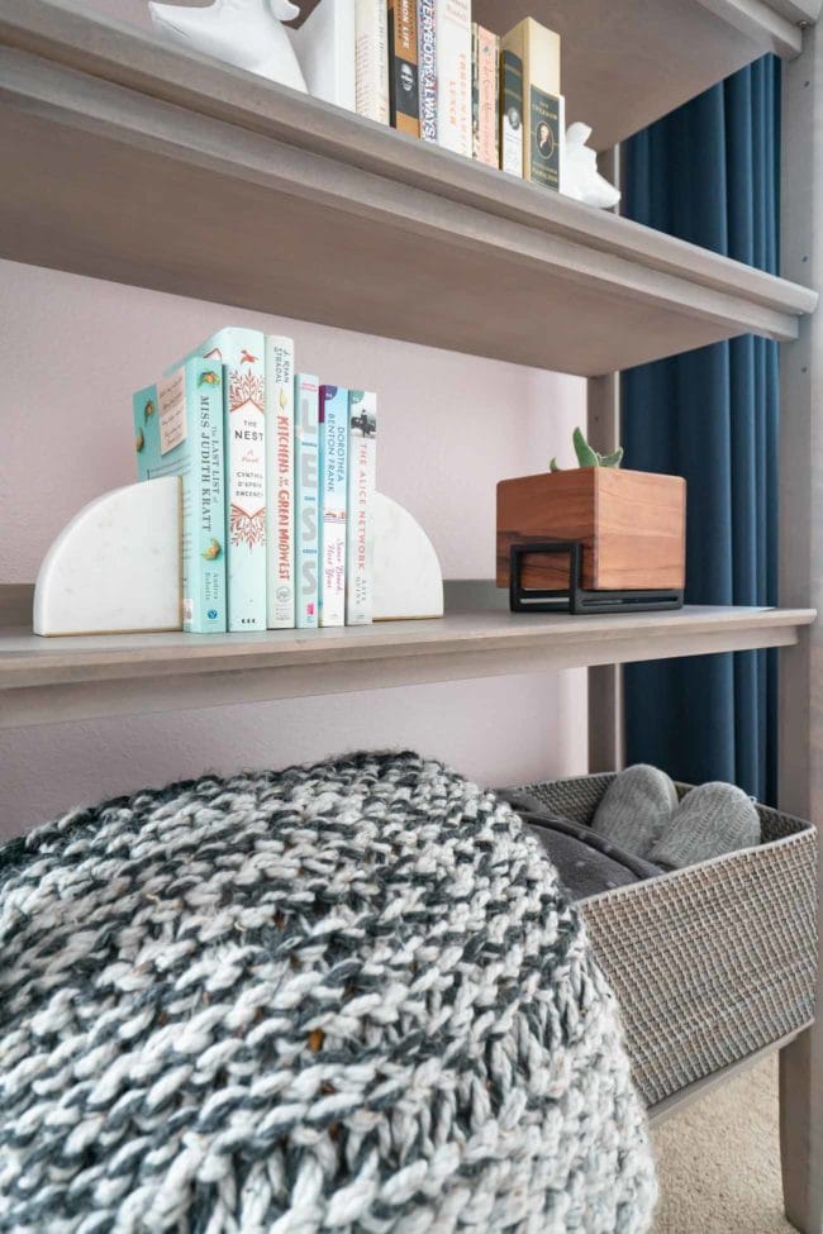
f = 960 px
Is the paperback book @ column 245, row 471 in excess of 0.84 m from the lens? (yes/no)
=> No
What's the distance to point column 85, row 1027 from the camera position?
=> Roughly 0.439 m.
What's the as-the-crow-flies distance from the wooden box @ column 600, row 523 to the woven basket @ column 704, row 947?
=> I get 0.336 m.
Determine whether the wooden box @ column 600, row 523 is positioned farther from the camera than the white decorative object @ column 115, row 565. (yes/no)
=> Yes
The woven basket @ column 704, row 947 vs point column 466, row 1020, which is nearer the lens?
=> Point column 466, row 1020.
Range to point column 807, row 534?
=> Depth: 0.814 m.
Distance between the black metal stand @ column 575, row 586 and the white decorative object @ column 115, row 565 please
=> Best guess: 0.359 m.
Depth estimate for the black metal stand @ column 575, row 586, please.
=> Approximately 0.763 m.
